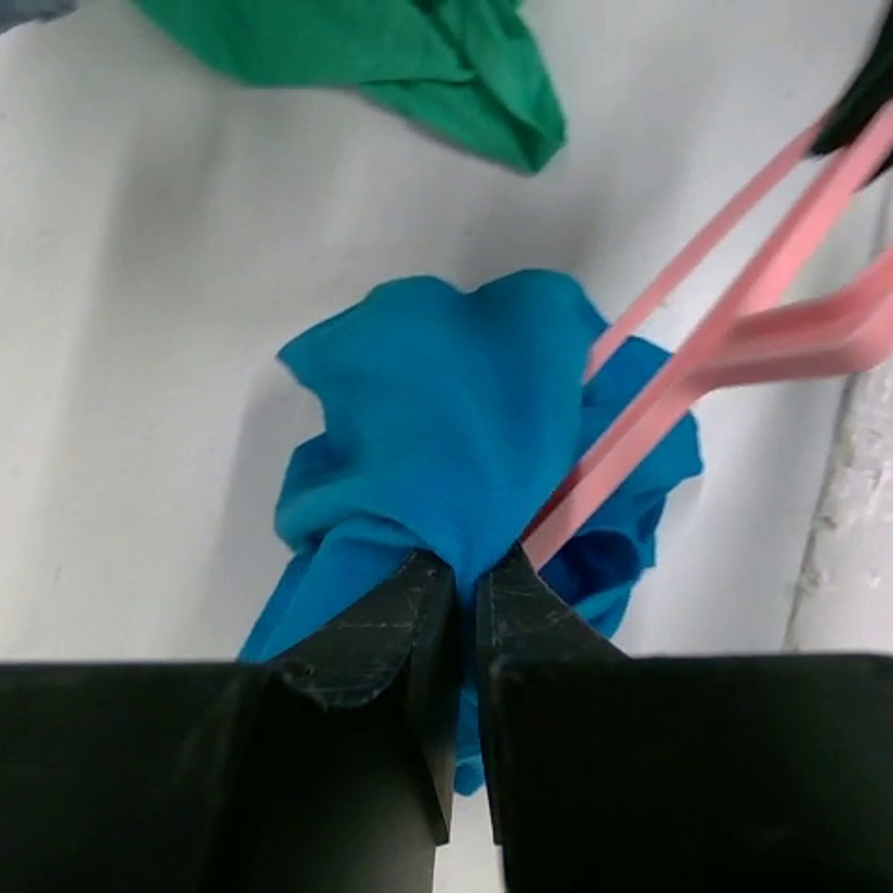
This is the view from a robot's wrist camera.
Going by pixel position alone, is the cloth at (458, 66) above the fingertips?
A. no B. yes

B

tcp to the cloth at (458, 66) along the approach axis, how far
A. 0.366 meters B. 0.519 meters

A

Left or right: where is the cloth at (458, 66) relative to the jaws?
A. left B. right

A

